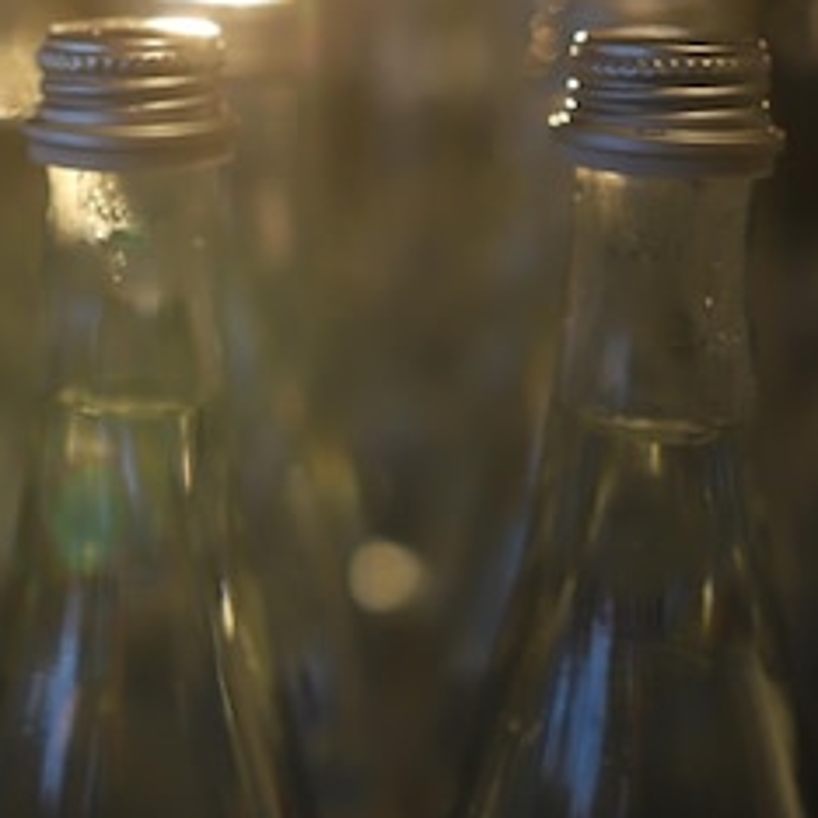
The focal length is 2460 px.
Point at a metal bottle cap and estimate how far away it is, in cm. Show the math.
Location: (669, 106)
Opposite edges: (564, 96), (770, 117)
Size in pixels = √((770 - 564)² + (117 - 96)²) = 207 px
Actual size ≈ 2.9 cm
Depth = focal length · actual size / size in pixels = 2460 · 2.9 / 207 = 34.5 cm
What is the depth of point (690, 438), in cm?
37.5
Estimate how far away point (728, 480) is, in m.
0.378
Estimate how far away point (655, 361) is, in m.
0.372
